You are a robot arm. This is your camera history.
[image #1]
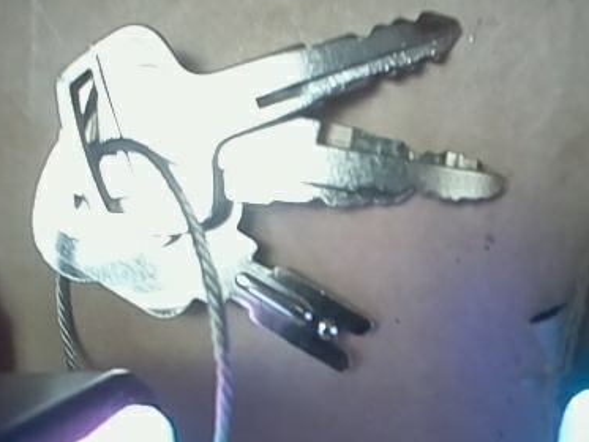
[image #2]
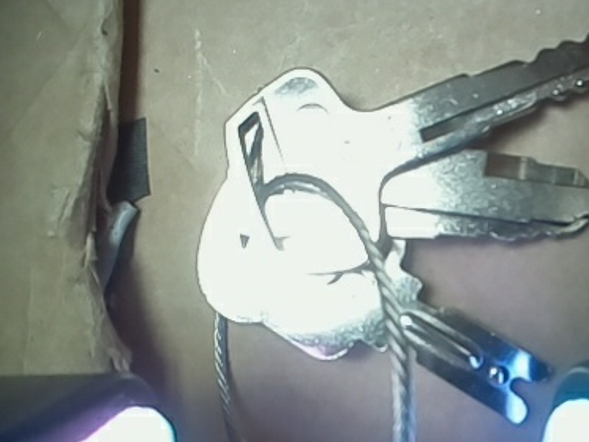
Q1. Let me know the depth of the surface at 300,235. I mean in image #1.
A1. Approximately 7.9 centimetres.

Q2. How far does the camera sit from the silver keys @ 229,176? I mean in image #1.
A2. Approximately 7.5 centimetres.

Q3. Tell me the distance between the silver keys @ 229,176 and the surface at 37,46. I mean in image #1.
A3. Approximately 4.0 centimetres.

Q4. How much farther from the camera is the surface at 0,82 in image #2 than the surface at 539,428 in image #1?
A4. 3.7 centimetres.

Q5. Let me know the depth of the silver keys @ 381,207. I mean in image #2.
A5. Approximately 7.3 centimetres.

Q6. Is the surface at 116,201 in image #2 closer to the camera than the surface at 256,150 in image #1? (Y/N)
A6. N.

